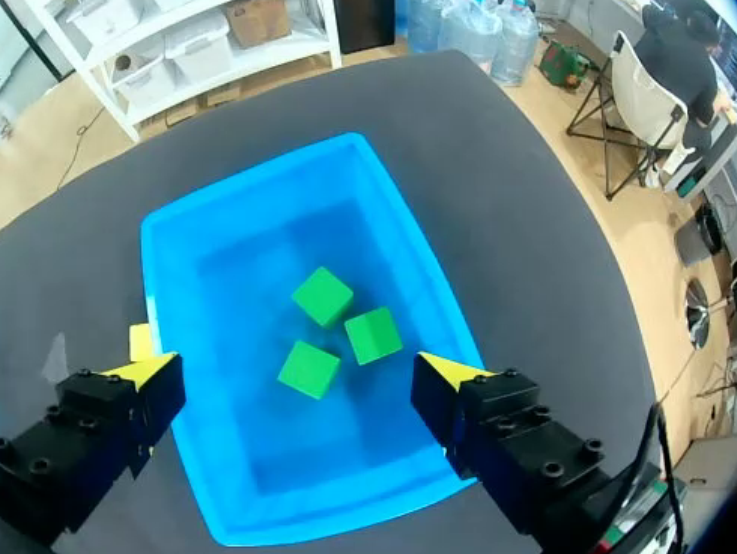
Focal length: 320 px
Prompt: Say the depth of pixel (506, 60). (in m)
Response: 1.084

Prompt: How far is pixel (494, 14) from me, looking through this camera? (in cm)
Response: 90.3

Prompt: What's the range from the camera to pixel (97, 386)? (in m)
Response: 0.055

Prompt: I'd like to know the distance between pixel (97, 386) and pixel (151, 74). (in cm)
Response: 149.3

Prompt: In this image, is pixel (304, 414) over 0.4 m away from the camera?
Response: no

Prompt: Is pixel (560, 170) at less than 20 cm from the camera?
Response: no

